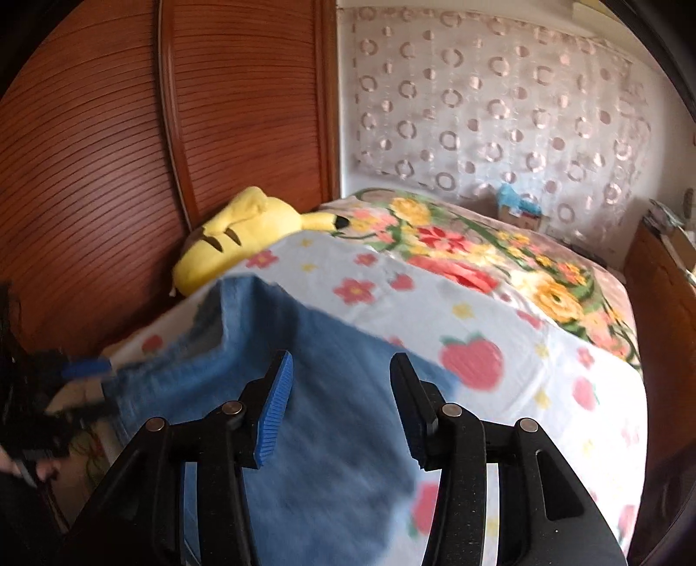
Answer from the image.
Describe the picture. Black gripper jaws are over a bed with a strawberry-patterned sheet, a blue garment, a yellow plush toy and a colorful floral cover, with a wooden wardrobe and a patterned curtain behind.
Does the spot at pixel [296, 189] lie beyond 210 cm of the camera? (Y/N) N
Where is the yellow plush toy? On the bed, next to the wooden wardrobe
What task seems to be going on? Two grippers seem to be handling or folding a piece of clothing on a bed.
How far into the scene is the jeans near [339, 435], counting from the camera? 18.4 cm
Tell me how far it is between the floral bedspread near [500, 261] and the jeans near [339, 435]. 95.0 cm
